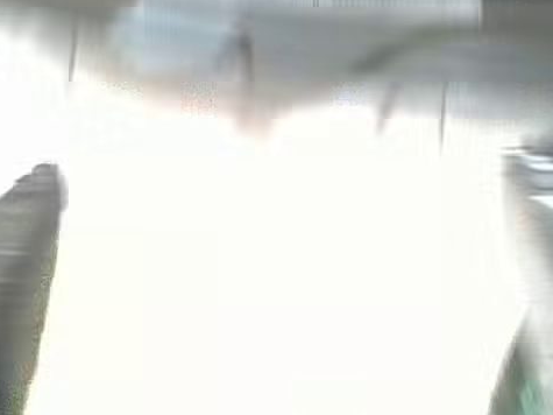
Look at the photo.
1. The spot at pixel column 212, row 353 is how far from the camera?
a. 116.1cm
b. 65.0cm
b
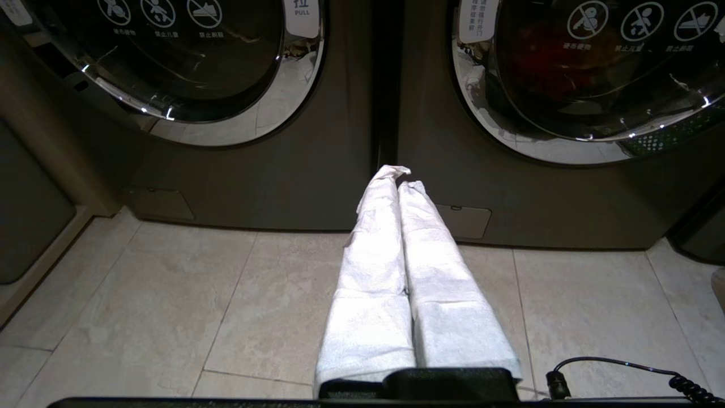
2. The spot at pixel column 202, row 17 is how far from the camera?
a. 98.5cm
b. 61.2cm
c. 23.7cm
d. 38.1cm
b
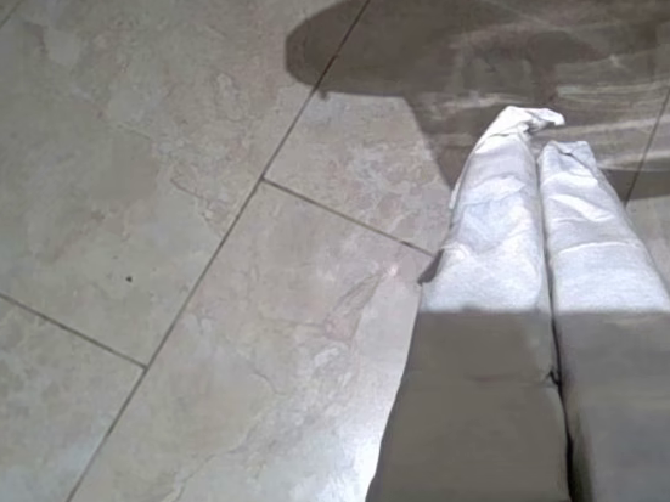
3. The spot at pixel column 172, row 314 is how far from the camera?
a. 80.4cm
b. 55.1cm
a
